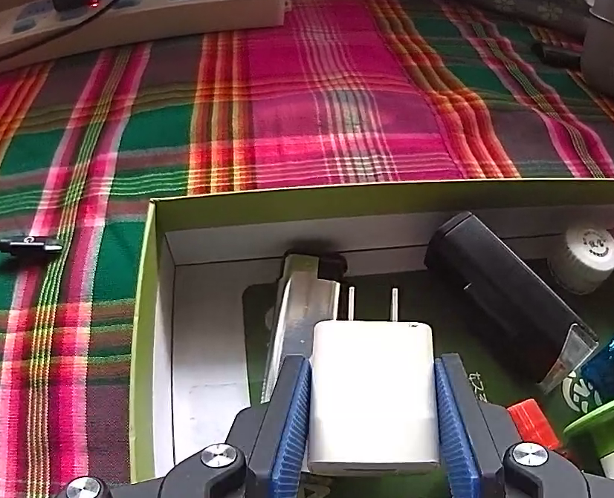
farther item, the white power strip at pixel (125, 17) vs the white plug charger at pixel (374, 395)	the white power strip
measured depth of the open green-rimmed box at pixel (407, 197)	15.3cm
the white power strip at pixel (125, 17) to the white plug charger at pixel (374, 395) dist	28.7cm
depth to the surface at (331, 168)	20.4cm
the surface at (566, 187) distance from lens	15.6cm
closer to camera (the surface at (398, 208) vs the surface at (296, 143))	the surface at (398, 208)
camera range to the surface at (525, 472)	6.8cm
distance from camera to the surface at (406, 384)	10.7cm
